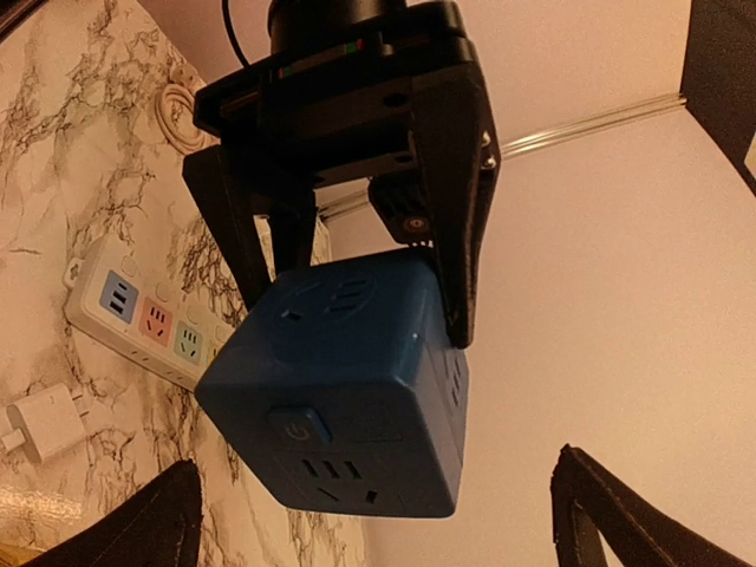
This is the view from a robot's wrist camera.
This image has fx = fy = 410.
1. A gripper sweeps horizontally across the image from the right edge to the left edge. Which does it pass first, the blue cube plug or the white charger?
the blue cube plug
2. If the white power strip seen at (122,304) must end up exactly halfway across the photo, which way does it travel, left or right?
right
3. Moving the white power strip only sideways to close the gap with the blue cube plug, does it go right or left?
right
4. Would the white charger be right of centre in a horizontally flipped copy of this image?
yes
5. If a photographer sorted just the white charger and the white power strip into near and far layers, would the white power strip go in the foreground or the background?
the background
